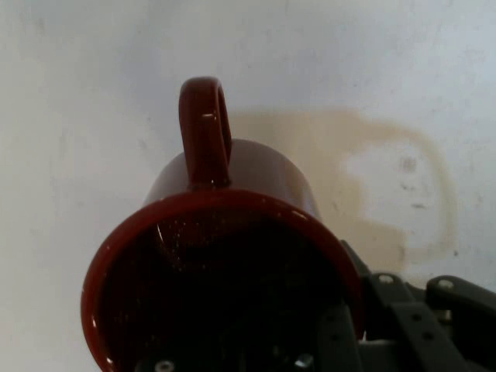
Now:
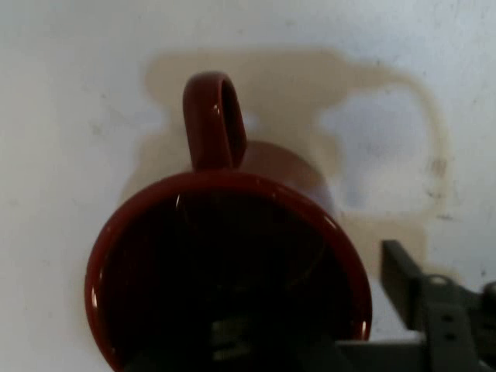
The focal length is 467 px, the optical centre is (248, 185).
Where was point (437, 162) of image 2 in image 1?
[408, 161]
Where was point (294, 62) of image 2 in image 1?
[291, 86]
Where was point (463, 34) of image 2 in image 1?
[420, 59]
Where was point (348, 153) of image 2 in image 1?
[336, 156]
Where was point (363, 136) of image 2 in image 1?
[347, 142]
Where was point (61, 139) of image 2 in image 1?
[117, 153]
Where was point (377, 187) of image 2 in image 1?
[361, 183]
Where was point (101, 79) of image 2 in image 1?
[146, 106]
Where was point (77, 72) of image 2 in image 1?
[129, 101]
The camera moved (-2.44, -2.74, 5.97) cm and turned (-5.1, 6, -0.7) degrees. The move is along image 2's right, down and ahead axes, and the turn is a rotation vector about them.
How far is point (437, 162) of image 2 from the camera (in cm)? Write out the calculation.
Match in image 1: (408, 161)
Lens distortion: small
Without the rotation = (408, 161) rotated by (5.1, -6, 0.7) degrees = (357, 122)
Parallax in x = 357 - 437 = -80 px
Pixels from centre = 357 - 248 = 109 px
Depth = (focal length · move right - pixels from centre · move ahead) / parallax = (467 · (-2.44) - 109 · 5.97) / (-80) = (-1139.48 - 650.73) / (-80) = -1790.21 / (-80) = 22.4 cm
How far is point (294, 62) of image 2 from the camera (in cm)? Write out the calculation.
Match in image 1: (291, 86)
Lens distortion: small
Without the rotation = (291, 86) rotated by (5.1, -6, 0.7) degrees = (244, 42)
Parallax in x = 244 - 294 = -50 px
Pixels from centre = 244 - 248 = -4 px
Depth = (focal length · move right - pixels from centre · move ahead) / parallax = (467 · (-2.44) - (-4) · 5.97) / (-50) = (-1139.48 - (-23.88)) / (-50) = -1115.6 / (-50) = 22.3 cm
